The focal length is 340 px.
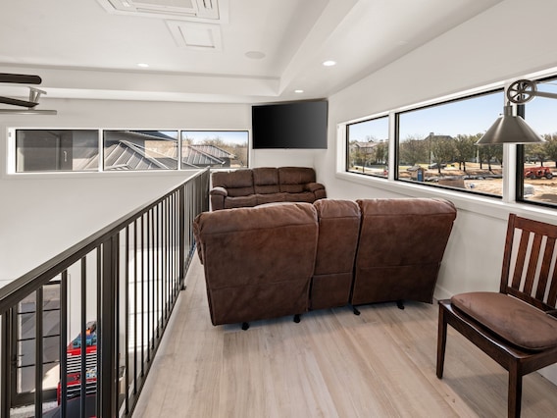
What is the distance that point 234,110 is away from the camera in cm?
663

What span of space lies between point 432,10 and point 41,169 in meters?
6.52

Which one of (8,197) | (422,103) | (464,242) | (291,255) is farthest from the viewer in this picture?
(8,197)

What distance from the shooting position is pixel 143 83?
5.25 m

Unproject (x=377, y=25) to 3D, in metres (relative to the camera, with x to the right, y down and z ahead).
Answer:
(0.77, -1.44, 2.64)

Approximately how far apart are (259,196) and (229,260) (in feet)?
13.4

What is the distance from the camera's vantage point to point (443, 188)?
3198 mm

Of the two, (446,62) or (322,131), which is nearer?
(446,62)

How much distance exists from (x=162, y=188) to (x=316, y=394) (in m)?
5.43

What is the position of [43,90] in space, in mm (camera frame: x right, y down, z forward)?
(-3419, -1723, 5109)

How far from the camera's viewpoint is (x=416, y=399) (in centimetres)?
169

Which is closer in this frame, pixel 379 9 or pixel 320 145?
pixel 379 9

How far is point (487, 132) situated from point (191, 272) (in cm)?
296

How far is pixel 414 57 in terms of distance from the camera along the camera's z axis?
129 inches

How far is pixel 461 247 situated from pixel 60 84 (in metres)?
5.51

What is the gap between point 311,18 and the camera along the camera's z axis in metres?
3.10

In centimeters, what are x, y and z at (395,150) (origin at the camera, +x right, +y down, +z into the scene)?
(141, -70, 404)

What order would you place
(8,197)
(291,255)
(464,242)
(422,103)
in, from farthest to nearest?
(8,197)
(422,103)
(464,242)
(291,255)

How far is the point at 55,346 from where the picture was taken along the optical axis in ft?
20.0

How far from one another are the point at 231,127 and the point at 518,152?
519 cm

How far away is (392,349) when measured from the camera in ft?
6.93

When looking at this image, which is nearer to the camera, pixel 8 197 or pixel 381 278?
pixel 381 278

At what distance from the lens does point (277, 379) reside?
1864mm
